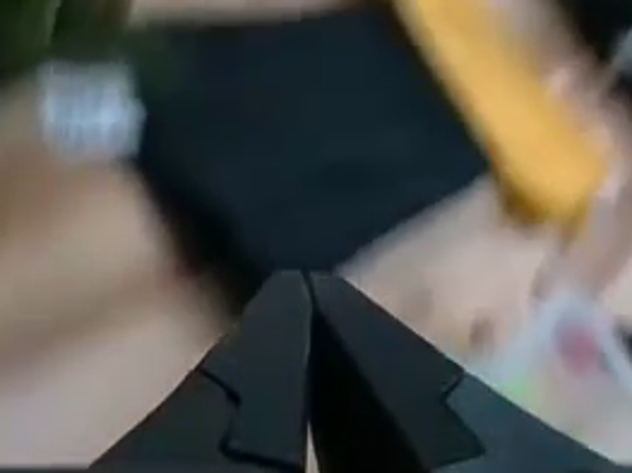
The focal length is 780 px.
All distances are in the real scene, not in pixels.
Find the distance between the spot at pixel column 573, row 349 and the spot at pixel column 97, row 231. ~31.1 centimetres
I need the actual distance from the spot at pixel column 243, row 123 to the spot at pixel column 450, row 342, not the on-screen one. ~15.8 centimetres
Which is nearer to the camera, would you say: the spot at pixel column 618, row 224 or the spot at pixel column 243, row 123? The spot at pixel column 243, row 123
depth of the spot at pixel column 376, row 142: ~43.1 centimetres
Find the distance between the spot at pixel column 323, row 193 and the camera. ~38.3 centimetres
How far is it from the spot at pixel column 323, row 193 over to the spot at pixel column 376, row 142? ~6.4 centimetres
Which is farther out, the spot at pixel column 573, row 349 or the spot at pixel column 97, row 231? The spot at pixel column 573, row 349
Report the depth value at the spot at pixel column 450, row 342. ~42.1 centimetres
